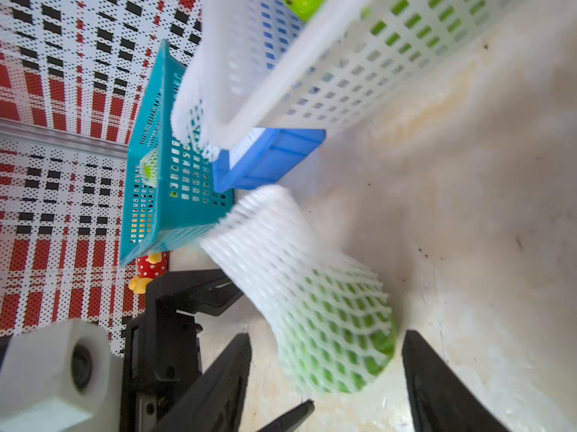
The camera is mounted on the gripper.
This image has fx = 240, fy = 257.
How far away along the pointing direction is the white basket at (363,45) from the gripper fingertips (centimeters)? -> 7.6 centimeters
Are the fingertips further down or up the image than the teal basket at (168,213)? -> down
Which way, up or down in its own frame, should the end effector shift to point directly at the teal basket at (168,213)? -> down
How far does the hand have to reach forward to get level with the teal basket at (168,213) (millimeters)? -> 194 millimeters
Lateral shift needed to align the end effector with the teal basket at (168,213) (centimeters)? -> left: 18.5 centimeters
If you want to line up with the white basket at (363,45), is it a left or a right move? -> right
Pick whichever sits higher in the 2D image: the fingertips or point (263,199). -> point (263,199)
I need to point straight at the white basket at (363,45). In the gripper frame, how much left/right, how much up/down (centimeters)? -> right: 1.9 centimeters and up: 10.3 centimeters
